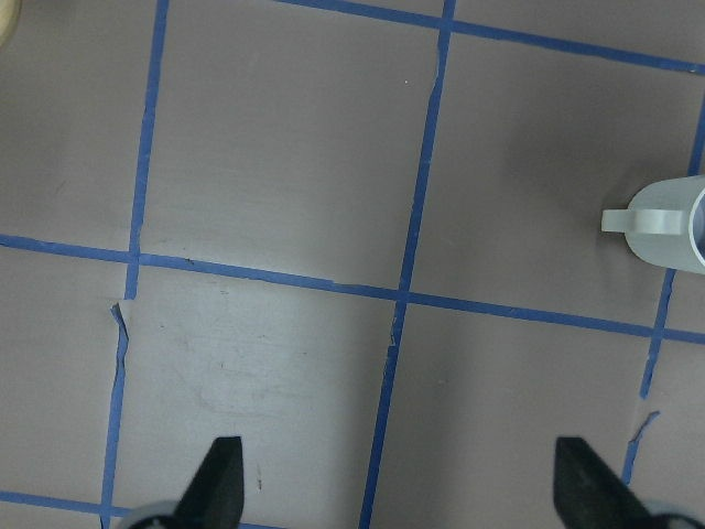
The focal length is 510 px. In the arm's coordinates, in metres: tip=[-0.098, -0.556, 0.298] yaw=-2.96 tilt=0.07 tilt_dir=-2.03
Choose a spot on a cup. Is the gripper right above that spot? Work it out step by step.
Cup: pixel (662, 225)
Where the gripper would land: (357, 312)
Gap right in the image: about 0.223 m
Gap up in the image: about 0.071 m
Image right, in the arm's axes = (cos(yaw), sin(yaw)) = (cos(-2.96), sin(-2.96)) = (-0.984, -0.181)
Image up, in the arm's axes = (-sin(yaw), cos(yaw)) = (0.181, -0.984)
Move = gap right * image right + gap up * image up = 0.223 * (-0.984, -0.181) + 0.071 * (0.181, -0.984) = (-0.207, -0.110) m
Goal = tip + move = (-0.098, -0.556) + (-0.207, -0.110) = (-0.305, -0.666) m
Distance to move = sqrt((-0.207)^2 + (-0.110)^2) = 0.234 m
Lined up (within 0.02 m)? 0.234 >= 0.02, so no
